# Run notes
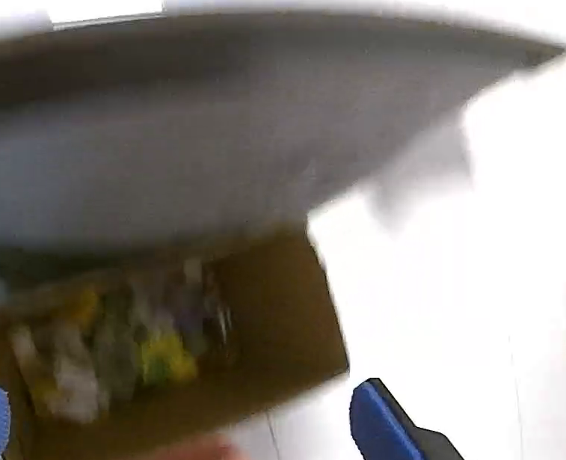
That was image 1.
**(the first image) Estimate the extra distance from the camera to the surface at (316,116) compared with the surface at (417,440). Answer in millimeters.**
213mm.

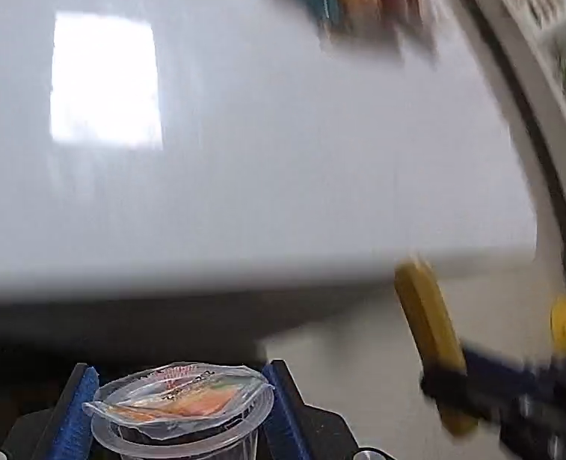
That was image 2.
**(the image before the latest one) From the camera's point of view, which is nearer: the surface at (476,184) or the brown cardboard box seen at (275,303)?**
The brown cardboard box seen at (275,303).

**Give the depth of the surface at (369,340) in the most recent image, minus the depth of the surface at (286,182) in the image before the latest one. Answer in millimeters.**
803mm.

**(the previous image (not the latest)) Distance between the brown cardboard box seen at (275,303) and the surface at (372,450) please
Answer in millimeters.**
529mm.

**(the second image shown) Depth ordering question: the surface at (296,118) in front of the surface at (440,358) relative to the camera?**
No.

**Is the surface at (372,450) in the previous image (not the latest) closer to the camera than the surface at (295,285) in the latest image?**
Yes.

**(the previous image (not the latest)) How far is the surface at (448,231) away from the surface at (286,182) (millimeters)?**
834mm.

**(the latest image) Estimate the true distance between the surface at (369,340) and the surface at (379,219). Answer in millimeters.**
998mm.

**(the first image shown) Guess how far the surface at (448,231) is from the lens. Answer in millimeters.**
1143mm.

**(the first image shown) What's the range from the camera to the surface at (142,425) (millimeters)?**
509mm.

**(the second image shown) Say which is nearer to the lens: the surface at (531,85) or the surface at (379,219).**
The surface at (379,219).

